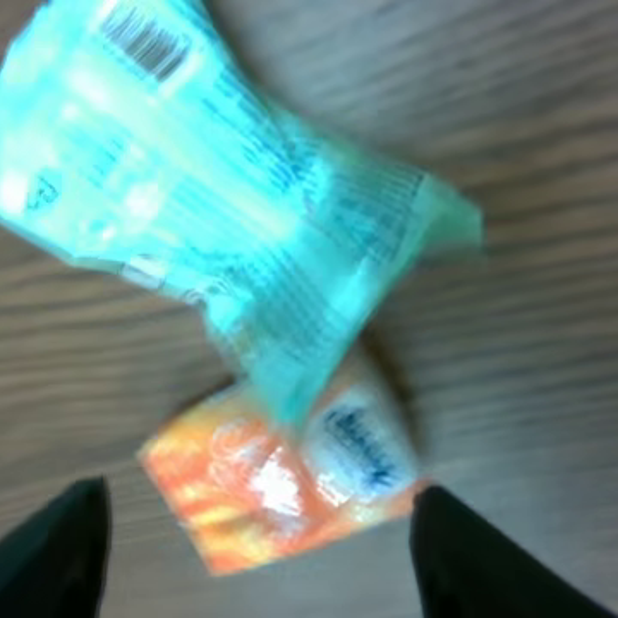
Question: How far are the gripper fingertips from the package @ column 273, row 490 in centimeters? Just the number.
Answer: 8.5

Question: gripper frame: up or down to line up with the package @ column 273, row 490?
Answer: down

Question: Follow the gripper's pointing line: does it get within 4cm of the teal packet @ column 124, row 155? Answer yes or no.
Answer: No.

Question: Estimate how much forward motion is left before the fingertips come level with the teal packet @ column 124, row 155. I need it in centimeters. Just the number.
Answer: 8.9

